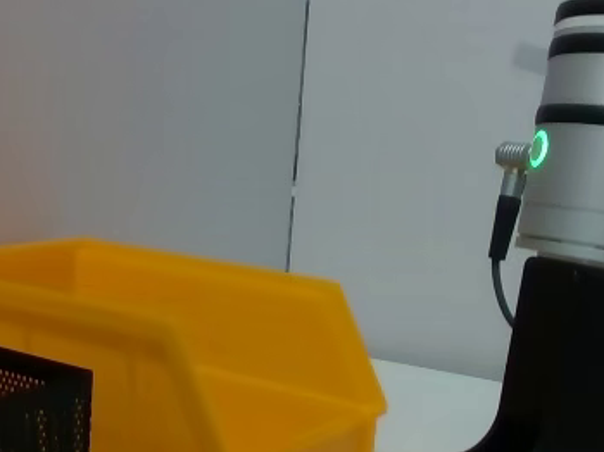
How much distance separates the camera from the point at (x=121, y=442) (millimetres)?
It's roughly 462 millimetres from the lens.
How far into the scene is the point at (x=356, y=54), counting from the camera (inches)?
I'd estimate 36.4 inches.
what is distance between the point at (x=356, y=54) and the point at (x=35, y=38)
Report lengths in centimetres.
Somewhere around 36.3 centimetres.
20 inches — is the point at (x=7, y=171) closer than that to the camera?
Nope.
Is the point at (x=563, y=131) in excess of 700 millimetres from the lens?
Nope.
